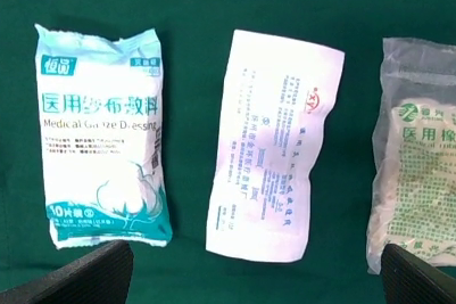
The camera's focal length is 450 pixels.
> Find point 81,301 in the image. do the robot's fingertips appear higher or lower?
higher
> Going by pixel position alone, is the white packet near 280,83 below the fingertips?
no
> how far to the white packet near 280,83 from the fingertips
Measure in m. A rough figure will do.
0.09
